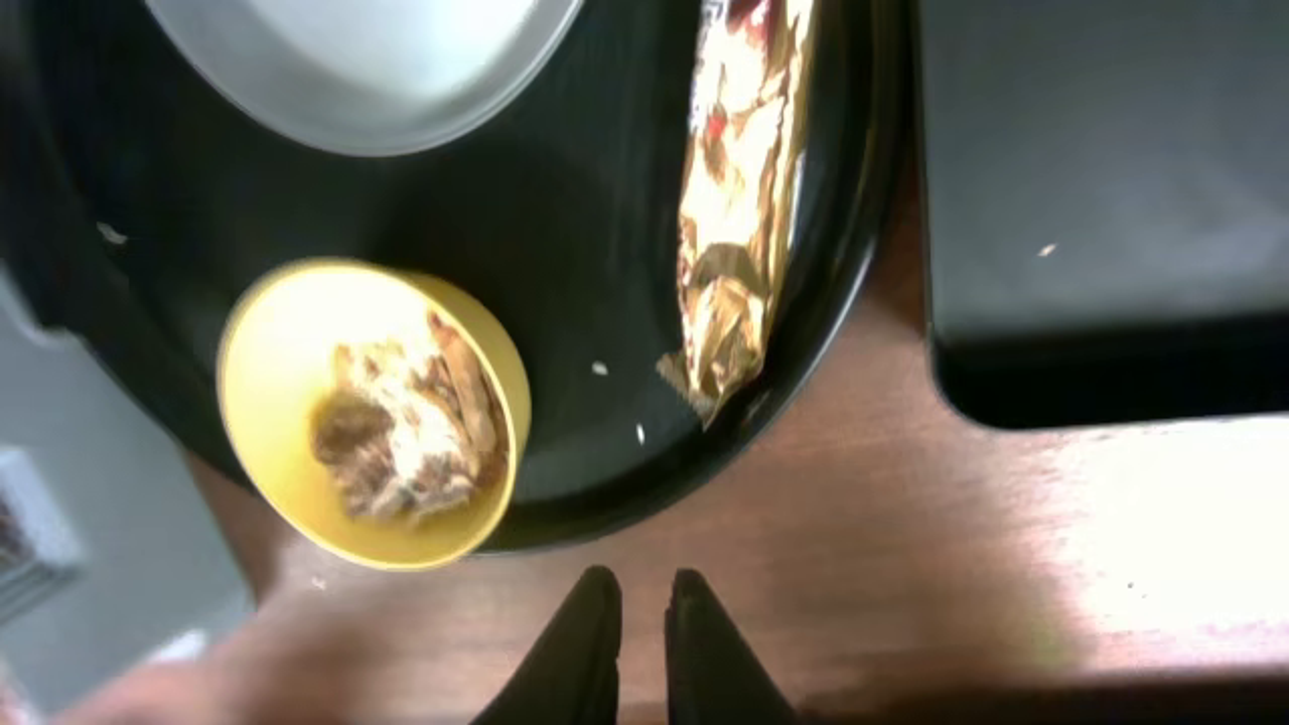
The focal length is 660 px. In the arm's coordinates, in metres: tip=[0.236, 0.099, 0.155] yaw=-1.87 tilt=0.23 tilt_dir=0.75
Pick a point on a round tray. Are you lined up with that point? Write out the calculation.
Round tray: pixel (168, 200)
Where the gripper would land: (724, 336)
Gap right in the picture: about -0.243 m
Gap up in the picture: about 0.042 m
Picture right, in the arm's axes = (cos(yaw), sin(yaw)) = (cos(-1.87), sin(-1.87)) = (-0.295, -0.956)
Picture up, in the arm's axes = (-sin(yaw), cos(yaw)) = (0.956, -0.295)
Move = gap right * picture right + gap up * picture up = -0.243 * (-0.295, -0.956) + 0.042 * (0.956, -0.295) = (0.112, 0.220) m
Goal = tip + move = (0.236, 0.099) + (0.112, 0.220) = (0.348, 0.319) m
Distance to move = sqrt(0.112^2 + 0.220^2) = 0.247 m
Lined up (within 0.02 m)? 0.247 >= 0.02, so no
